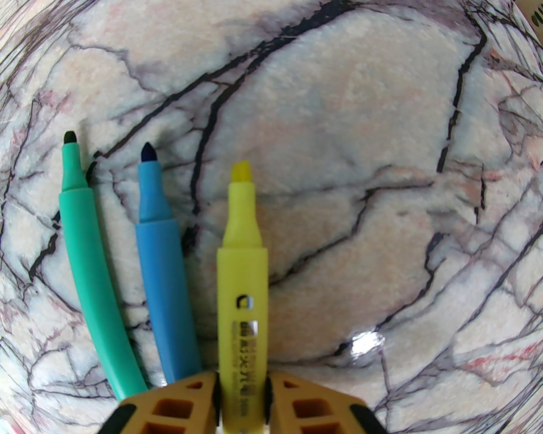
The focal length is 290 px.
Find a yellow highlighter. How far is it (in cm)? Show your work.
Pixel: (242, 258)
Edge pixels: (217, 297), (267, 297)
Span in pixels = 267 − 217 = 50 px
Actual span ≈ 1.4 cm
Distance = focal length × actual span ÷ span in pixels = 290 × 1.4 ÷ 50 = 8.1 cm
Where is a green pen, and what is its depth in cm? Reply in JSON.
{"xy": [78, 207], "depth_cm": 9.1}
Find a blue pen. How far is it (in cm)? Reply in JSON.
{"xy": [157, 231], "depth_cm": 8.5}
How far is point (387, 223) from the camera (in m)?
0.087
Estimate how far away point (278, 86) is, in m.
0.089
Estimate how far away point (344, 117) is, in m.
0.087
